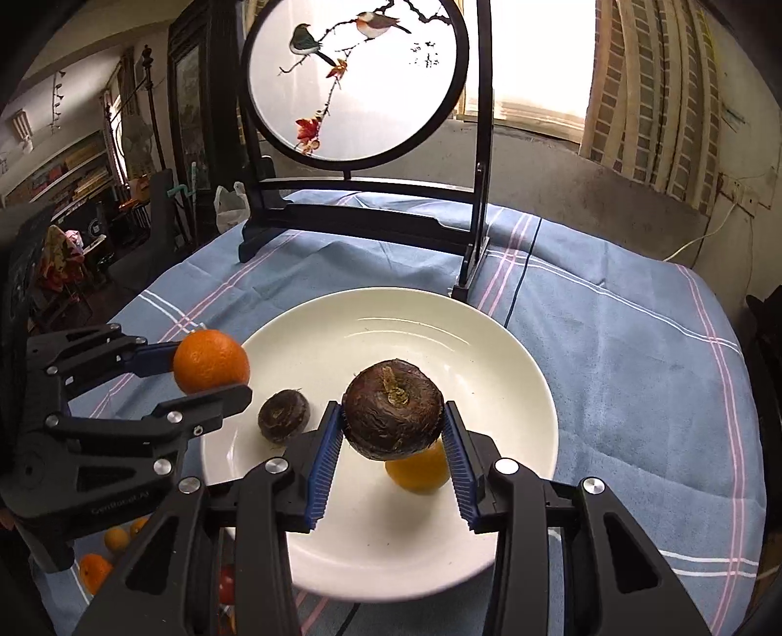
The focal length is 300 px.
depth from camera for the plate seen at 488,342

roughly 24.6cm

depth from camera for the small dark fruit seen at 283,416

roughly 19.6cm

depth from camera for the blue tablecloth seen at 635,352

roughly 25.1cm

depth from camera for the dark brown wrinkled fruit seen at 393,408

roughly 10.9cm

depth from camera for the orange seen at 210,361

roughly 13.2cm

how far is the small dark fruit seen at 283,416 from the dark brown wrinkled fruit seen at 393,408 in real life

roughly 12.0cm

